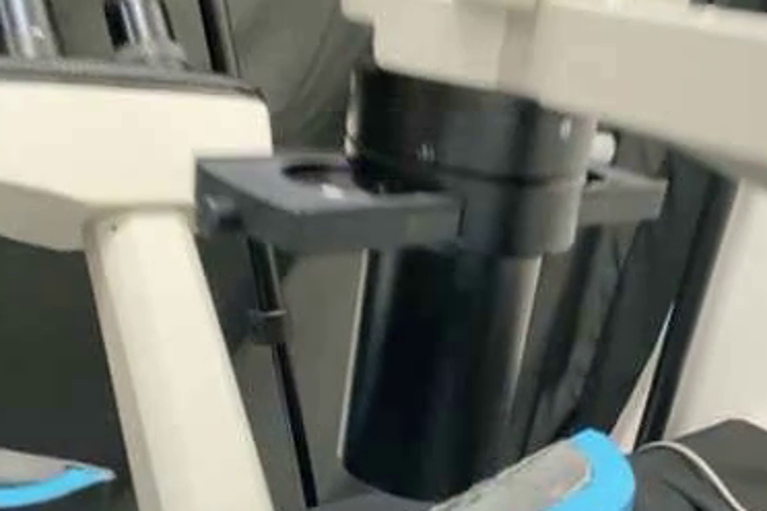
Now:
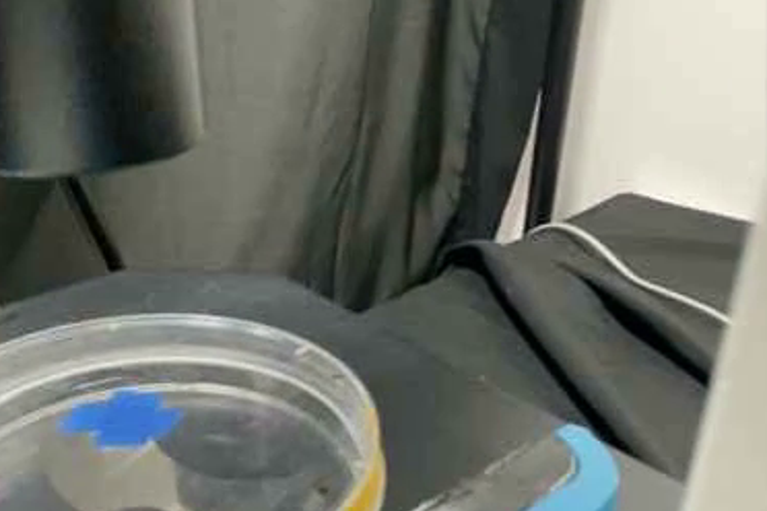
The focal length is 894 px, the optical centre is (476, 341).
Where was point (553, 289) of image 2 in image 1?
[663, 507]
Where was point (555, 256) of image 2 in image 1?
[667, 475]
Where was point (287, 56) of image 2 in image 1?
hidden
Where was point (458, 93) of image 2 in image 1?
[594, 306]
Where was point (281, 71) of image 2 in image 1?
hidden
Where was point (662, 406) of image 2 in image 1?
out of view
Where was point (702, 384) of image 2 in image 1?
out of view
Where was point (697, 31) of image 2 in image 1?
out of view
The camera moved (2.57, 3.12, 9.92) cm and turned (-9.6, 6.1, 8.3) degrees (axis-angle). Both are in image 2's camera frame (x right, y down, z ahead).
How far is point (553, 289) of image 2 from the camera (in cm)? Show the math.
Same point in image 1: (663, 507)
Lens distortion: small
Without the rotation = (663, 507) rotated by (9.6, -6.1, -8.3) degrees = (574, 333)
Shift in y = 333 - 289 = 44 px
Pixels from centre = 333 - 341 = -8 px
Depth = (focal length · move down - pixels from centre · move ahead) / shift = (894 · 3.12 - (-8) · 9.92) / 44 = (2789.28 - (-79.36)) / 44 = 2868.64 / 44 = 65.2 cm
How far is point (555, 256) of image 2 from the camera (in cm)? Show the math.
Same point in image 1: (667, 475)
Lens distortion: small
Without the rotation = (667, 475) rotated by (9.6, -6.1, -8.3) degrees = (574, 302)
Shift in y = 302 - 256 = 46 px
Pixels from centre = 302 - 341 = -39 px
Depth = (focal length · move down - pixels from centre · move ahead) / shift = (894 · 3.12 - (-39) · 9.92) / 46 = (2789.28 - (-386.88)) / 46 = 3176.16 / 46 = 69.0 cm
